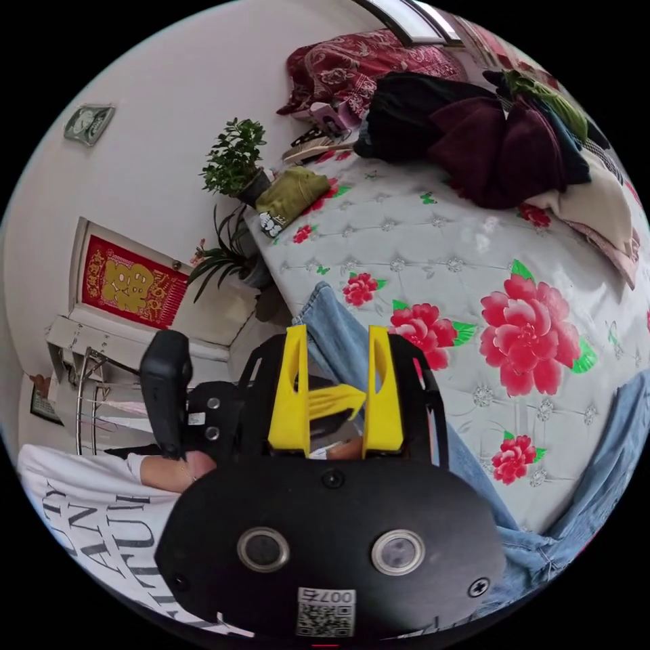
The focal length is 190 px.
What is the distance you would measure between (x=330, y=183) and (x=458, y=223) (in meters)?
0.586

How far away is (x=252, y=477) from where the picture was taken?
4.4 cm

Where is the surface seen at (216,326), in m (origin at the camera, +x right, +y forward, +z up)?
(-1.406, 2.209, 0.085)

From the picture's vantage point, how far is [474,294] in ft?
0.990

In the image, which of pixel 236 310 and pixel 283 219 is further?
pixel 236 310

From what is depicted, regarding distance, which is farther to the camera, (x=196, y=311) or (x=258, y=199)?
(x=196, y=311)

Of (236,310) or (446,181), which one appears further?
(236,310)

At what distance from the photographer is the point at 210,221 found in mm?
1194

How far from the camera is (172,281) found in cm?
155.4

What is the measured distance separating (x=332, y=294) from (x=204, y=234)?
1.455 metres

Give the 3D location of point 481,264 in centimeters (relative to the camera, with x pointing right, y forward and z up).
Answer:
(32.5, 30.3, 14.2)

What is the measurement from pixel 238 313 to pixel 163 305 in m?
0.933

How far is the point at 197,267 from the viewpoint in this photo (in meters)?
1.214

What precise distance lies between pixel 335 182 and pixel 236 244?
1.049 meters

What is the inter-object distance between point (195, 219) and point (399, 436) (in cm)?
174.2

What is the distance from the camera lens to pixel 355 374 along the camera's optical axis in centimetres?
36.4

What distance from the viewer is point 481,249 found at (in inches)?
12.10

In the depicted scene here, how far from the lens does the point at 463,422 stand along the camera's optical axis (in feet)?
0.845

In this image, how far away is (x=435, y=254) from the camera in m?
0.367

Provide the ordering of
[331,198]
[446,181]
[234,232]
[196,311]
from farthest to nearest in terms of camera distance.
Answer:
[196,311], [234,232], [331,198], [446,181]

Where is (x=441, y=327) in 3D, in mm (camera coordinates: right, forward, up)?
(222, 329, 10)

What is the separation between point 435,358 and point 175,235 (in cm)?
182.0

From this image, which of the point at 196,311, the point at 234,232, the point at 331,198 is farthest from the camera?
the point at 196,311
